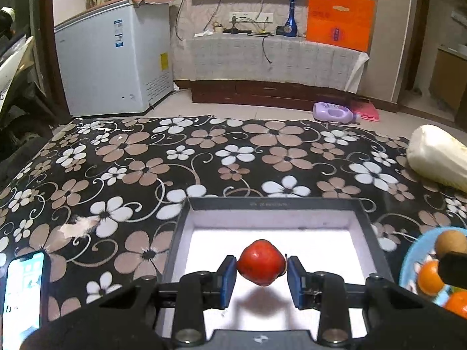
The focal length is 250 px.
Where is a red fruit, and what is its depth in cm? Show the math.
Pixel: (260, 266)
Edges: (245, 247), (275, 279)
Span in pixels = √((275 - 245)² + (279 - 247)²) = 44 px
True span ≈ 2.7 cm
Depth = focal length × true span / span in pixels = 250 × 2.7 / 44 = 15.3 cm
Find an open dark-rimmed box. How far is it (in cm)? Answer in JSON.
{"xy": [366, 224], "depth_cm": 22.2}
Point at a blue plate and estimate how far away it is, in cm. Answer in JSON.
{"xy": [409, 261], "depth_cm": 19.7}
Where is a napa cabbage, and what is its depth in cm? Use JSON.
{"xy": [452, 162], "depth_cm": 30.0}
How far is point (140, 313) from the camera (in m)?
0.067
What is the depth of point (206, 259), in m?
0.229
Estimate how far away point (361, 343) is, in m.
0.053
